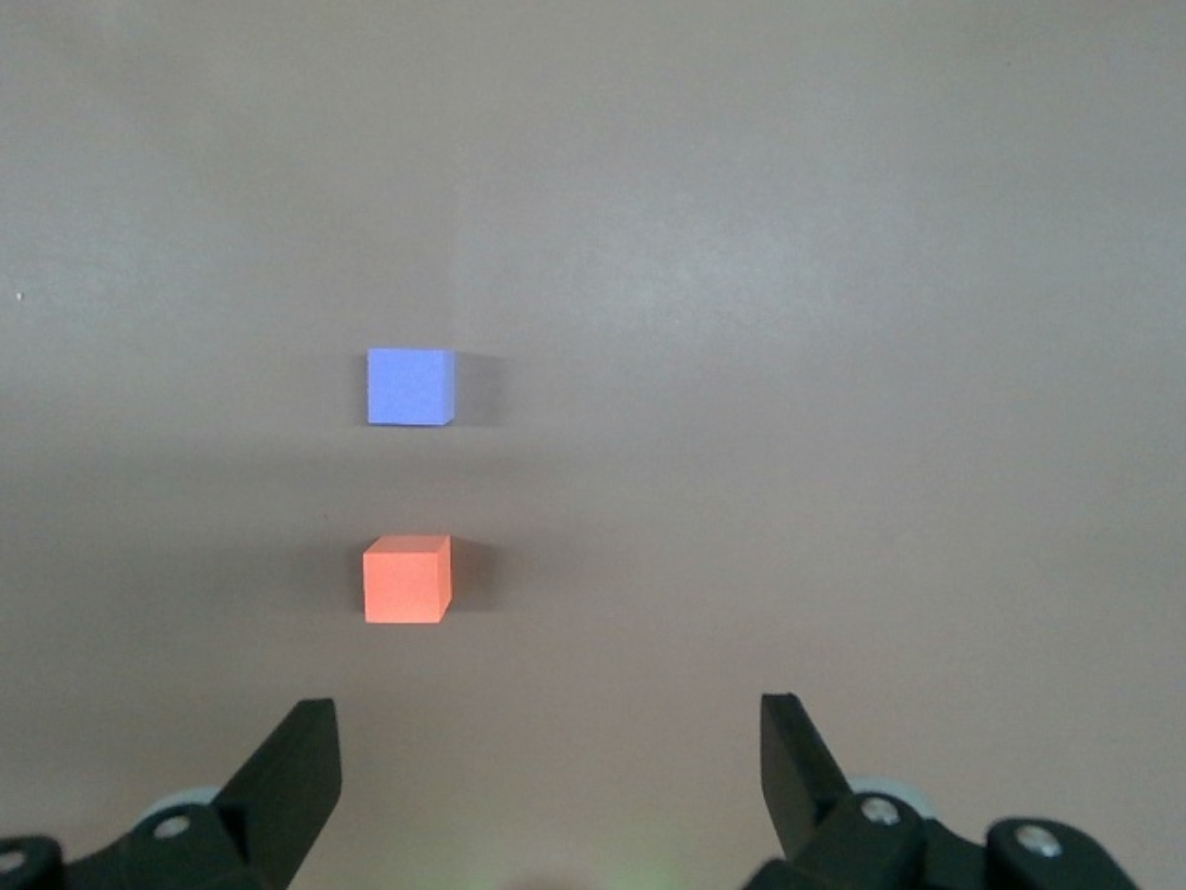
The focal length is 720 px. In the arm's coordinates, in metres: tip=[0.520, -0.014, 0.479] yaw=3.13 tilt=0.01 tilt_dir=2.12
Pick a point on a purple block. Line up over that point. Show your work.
Purple block: at (410, 386)
Spot straight below the gripper: (577, 446)
Offset right in the picture ≈ -0.133 m
Offset up in the picture ≈ 0.057 m
Picture right, in the arm's axes = (cos(yaw), sin(yaw)) = (cos(3.13), sin(3.13)) = (-1.000, 0.012)
Picture up, in the arm's axes = (-sin(yaw), cos(yaw)) = (-0.012, -1.000)
Move = offset right · picture right + offset up · picture up = -0.133 · (-1.000, 0.012) + 0.057 · (-0.012, -1.000) = (0.132, -0.059) m
Goal = tip + move = (0.520, -0.014) + (0.132, -0.059) = (0.652, -0.073) m
Distance to move = √(0.132² + (-0.059)²) = 0.145 m
Lined up before moving (within 0.02 m)? 0.145 ≥ 0.02, so no
